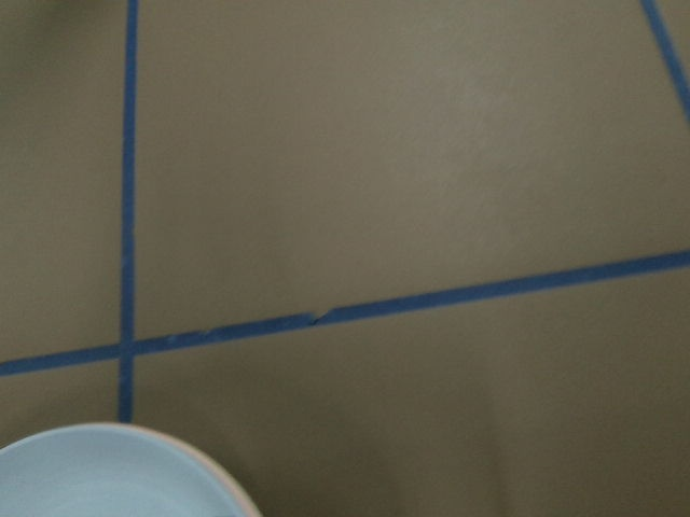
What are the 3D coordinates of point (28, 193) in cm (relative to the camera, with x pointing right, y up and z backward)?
(-24.5, 4.9, -38.3)

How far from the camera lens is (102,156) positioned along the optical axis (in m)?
0.385

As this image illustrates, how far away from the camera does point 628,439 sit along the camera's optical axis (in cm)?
27.7

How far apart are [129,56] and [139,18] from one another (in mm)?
40

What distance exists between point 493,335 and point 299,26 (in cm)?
28.3

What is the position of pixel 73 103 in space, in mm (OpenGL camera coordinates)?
(-222, 125, -405)

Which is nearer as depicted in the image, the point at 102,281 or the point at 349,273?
the point at 349,273

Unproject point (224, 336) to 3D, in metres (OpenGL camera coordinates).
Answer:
(-0.079, -0.052, -0.326)

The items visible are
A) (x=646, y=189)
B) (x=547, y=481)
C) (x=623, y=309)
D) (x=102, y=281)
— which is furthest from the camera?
(x=102, y=281)

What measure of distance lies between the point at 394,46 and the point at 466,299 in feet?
0.668

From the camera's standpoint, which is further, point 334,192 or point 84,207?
point 84,207

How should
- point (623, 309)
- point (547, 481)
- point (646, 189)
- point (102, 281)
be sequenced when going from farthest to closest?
point (102, 281)
point (646, 189)
point (623, 309)
point (547, 481)

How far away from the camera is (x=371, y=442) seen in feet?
0.964

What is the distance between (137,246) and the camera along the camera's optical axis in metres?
0.356

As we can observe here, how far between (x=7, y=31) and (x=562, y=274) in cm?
50.4

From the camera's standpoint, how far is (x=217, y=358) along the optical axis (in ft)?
1.056

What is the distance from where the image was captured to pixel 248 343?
0.322 m

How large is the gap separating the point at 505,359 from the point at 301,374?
0.124 metres

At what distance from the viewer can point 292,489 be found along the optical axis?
0.952 feet

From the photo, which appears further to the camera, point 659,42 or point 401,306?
point 659,42

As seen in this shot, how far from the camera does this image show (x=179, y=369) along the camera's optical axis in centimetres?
32.2

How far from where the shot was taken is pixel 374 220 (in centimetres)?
33.8

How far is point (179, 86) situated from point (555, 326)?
1.079 ft
